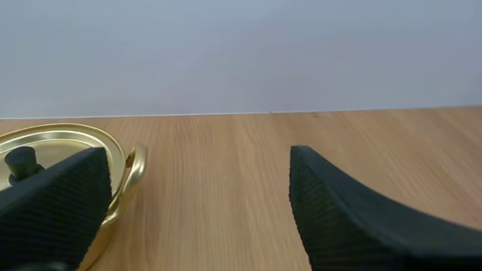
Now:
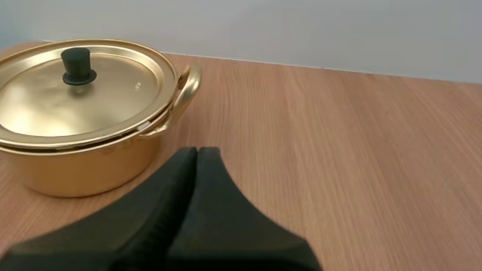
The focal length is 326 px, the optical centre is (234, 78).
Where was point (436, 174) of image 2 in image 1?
hidden
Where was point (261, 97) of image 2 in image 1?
[213, 152]
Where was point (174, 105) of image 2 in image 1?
[123, 191]
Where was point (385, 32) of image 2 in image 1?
[322, 75]
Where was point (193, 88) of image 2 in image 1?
[139, 172]
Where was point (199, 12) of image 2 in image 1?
[147, 74]
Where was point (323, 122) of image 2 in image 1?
[273, 171]
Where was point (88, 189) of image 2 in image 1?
out of view
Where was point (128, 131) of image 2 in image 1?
hidden
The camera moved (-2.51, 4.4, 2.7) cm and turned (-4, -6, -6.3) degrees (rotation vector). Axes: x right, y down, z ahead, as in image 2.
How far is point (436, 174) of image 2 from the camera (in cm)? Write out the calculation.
Same point in image 1: hidden, so can't triangulate
Depth by eye: about 31.9 cm
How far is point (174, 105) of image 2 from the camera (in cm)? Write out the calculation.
Same point in image 1: (123, 191)
Lens distortion: small
Corrected for the turn = (123, 191) rotated by (4, 6, 6.3) degrees = (152, 153)
Disparity in y = 153 - 105 = 48 px
Pixels from centre = 153 - 78 = 75 px
Depth = (focal length * move down - pixels from centre * move ahead) / disparity = (326 * 4.4 - 75 * 2.7) / 48 = (1434.4 - 202.5) / 48 = 1231.9 / 48 = 25.7 cm
